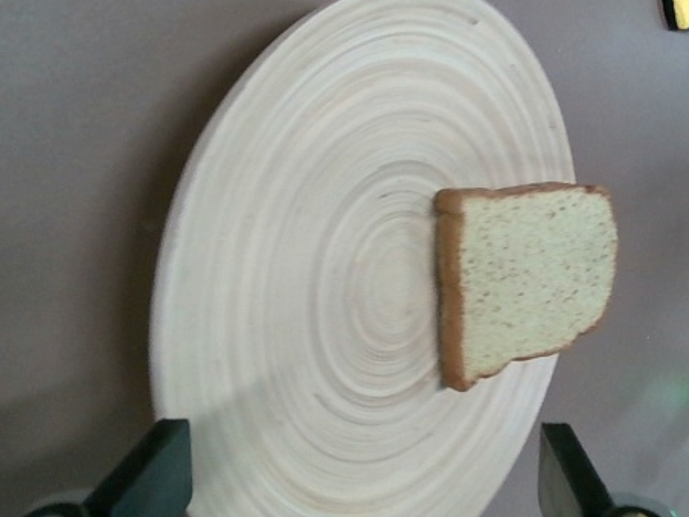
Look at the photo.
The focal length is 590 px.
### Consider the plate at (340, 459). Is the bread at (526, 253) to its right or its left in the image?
right

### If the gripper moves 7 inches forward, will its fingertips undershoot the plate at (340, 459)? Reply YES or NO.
NO

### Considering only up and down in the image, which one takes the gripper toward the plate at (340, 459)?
down

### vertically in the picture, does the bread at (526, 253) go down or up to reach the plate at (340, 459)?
down

